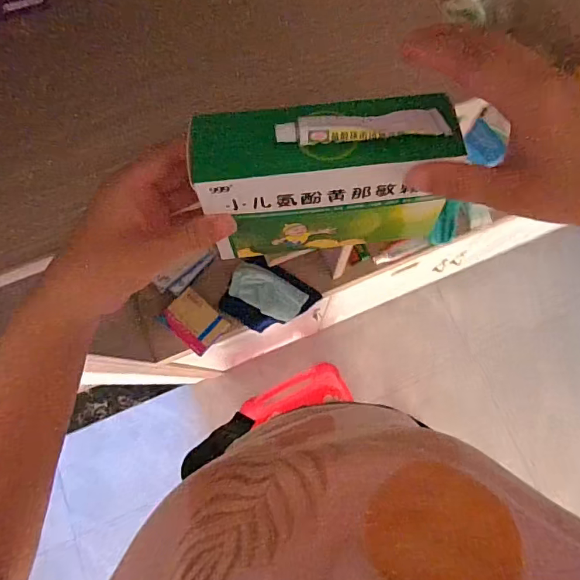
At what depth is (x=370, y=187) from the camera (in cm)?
26.7

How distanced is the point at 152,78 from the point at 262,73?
0.407ft

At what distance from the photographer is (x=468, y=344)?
5.935 ft

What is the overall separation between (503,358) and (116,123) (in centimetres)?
171.1

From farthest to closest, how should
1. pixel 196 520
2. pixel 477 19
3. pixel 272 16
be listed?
pixel 477 19 > pixel 272 16 > pixel 196 520

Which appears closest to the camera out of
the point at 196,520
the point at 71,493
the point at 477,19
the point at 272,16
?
the point at 196,520

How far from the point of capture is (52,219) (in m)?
0.519

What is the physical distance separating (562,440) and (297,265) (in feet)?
4.847

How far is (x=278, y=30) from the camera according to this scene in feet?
1.609

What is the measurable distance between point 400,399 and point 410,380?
79 mm

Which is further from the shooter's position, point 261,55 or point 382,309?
point 382,309

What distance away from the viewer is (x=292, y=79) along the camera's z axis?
1.719 feet

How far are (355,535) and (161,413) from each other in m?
1.747

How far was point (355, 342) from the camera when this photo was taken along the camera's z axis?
185.0cm

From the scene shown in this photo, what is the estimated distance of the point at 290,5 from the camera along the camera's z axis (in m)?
0.473

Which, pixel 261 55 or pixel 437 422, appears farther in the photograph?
pixel 437 422

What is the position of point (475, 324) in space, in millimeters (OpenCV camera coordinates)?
(748, 134, 1812)

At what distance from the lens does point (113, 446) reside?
182.7 cm

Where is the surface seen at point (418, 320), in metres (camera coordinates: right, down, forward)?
(0.523, 0.118, 1.835)

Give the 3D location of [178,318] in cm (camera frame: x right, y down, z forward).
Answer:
(-21.7, 5.1, 91.5)

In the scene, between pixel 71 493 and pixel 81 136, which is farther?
pixel 71 493

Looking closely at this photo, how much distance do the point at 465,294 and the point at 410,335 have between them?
276mm

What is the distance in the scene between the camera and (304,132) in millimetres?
237
